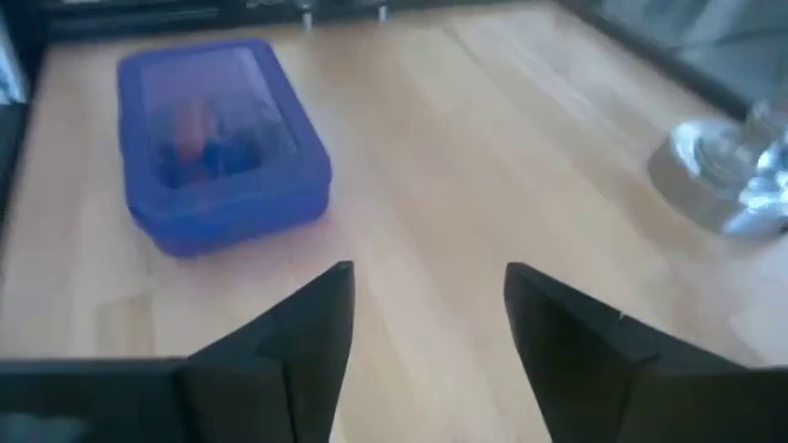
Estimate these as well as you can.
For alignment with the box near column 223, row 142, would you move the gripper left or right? left
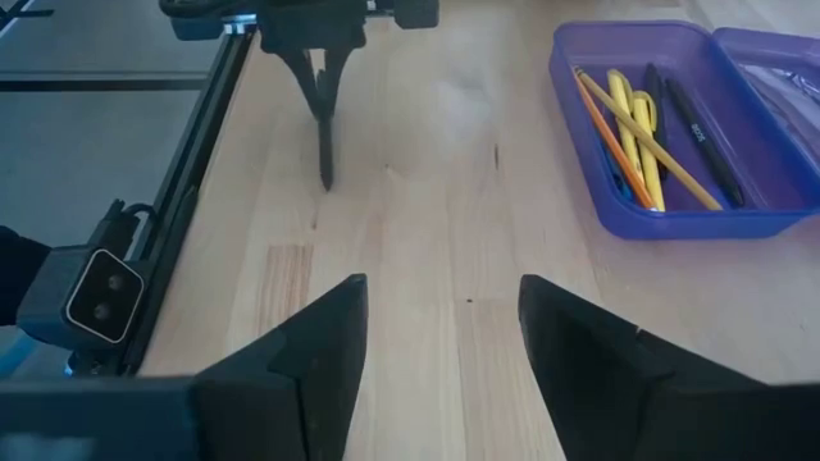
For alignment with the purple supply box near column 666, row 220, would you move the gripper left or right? right
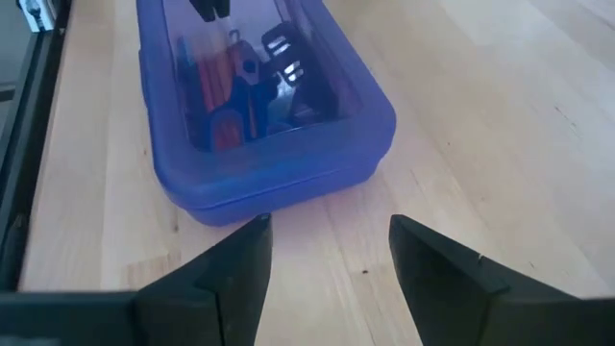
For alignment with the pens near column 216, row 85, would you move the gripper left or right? left
